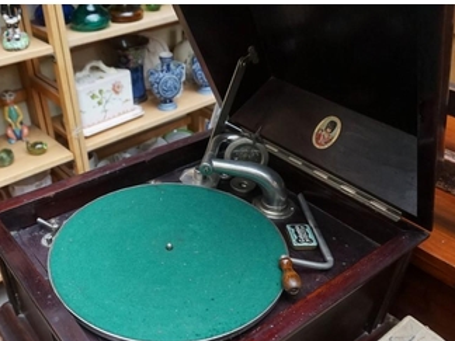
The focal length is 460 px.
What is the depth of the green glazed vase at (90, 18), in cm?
157.6
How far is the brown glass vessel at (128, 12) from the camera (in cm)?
164.7
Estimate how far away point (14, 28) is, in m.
1.47
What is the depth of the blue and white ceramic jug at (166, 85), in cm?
189.7
